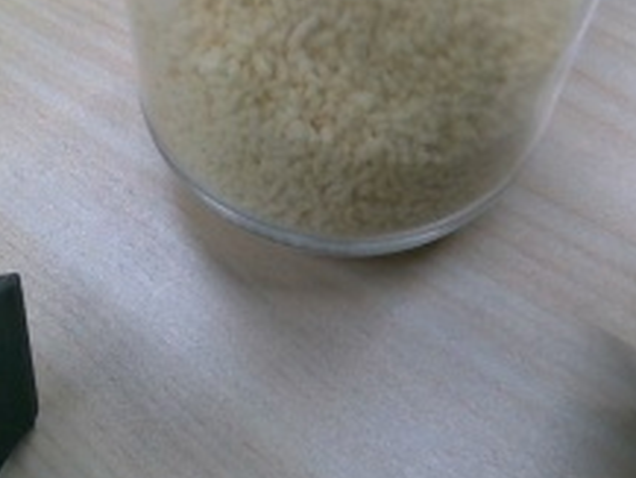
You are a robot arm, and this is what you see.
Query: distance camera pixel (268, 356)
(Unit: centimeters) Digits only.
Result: 8.9
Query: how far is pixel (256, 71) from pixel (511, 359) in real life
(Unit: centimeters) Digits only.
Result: 5.3
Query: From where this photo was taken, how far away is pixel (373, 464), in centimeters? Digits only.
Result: 8.2
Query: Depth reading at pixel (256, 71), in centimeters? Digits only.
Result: 7.0
